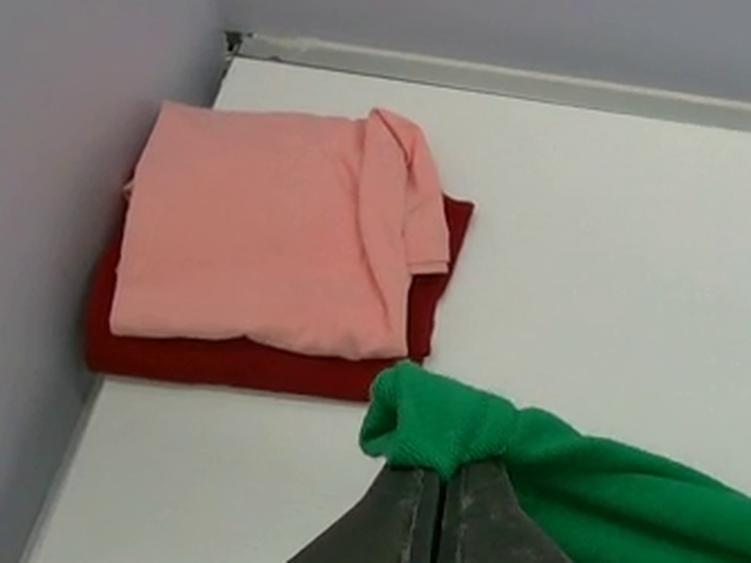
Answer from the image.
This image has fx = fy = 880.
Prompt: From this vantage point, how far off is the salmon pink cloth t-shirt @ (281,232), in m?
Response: 0.639 m.

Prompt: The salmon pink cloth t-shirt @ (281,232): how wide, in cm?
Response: 23.0 cm.

